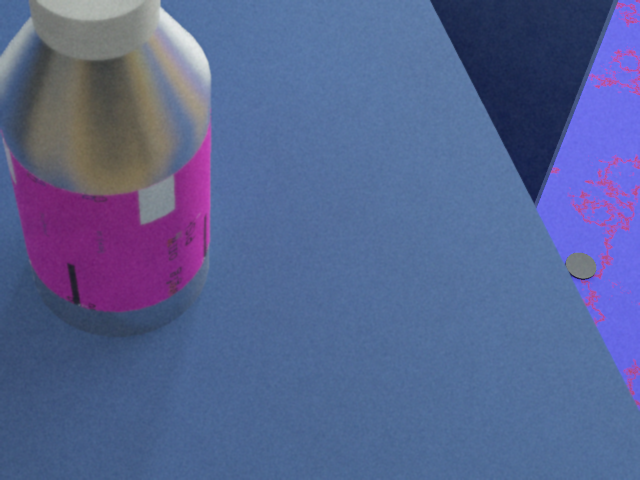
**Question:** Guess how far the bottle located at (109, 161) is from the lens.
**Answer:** 0.292 metres

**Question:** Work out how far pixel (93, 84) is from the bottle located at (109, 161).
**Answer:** 0.020 metres

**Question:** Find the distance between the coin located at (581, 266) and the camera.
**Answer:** 0.921 metres

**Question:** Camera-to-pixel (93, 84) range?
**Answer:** 0.283 metres

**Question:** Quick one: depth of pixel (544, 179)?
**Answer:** 0.754 metres

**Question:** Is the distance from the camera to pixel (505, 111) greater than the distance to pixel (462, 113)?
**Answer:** yes

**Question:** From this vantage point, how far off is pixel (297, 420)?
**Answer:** 0.352 metres

